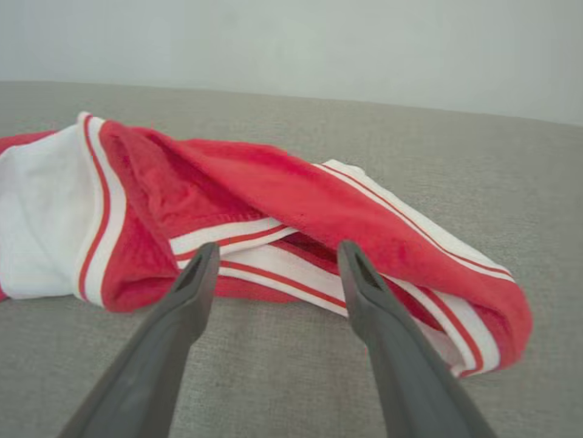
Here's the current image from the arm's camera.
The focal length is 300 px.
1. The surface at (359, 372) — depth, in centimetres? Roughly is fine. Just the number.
16
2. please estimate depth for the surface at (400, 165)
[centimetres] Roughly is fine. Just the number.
28
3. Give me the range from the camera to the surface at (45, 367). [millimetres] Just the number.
154
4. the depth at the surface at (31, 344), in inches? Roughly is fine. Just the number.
6
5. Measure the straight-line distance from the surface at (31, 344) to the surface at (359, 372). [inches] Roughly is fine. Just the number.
7
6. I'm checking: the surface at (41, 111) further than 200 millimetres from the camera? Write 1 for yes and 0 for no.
1
